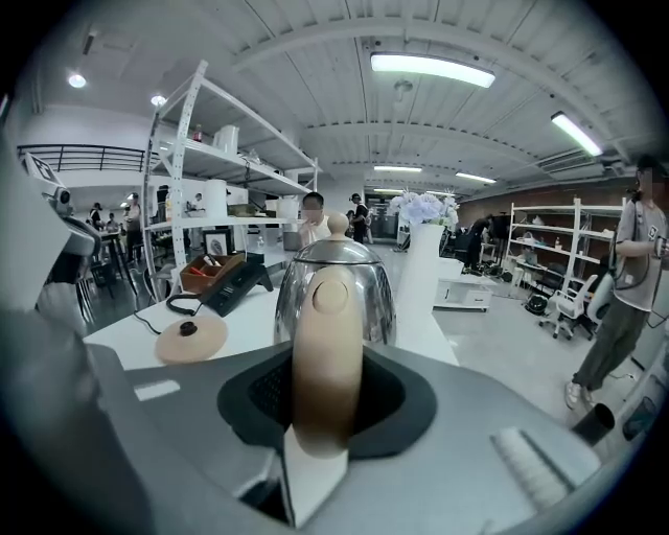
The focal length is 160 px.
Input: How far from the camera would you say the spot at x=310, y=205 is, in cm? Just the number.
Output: 146
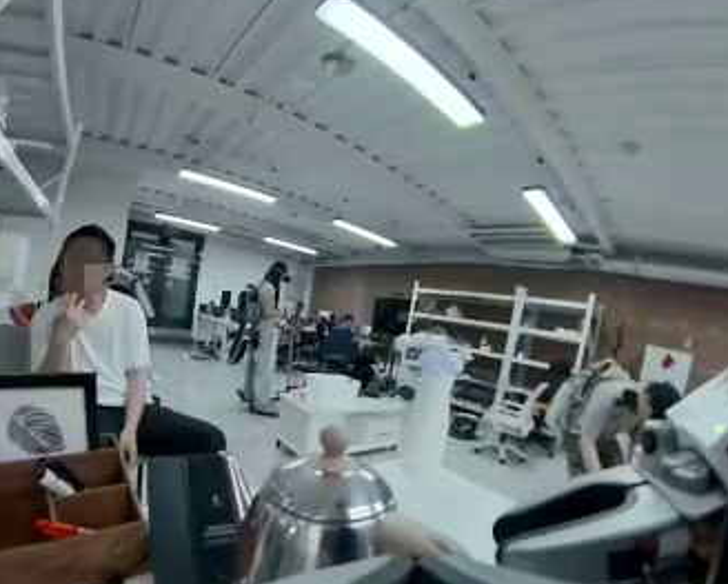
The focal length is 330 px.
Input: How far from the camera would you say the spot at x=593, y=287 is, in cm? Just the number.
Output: 391
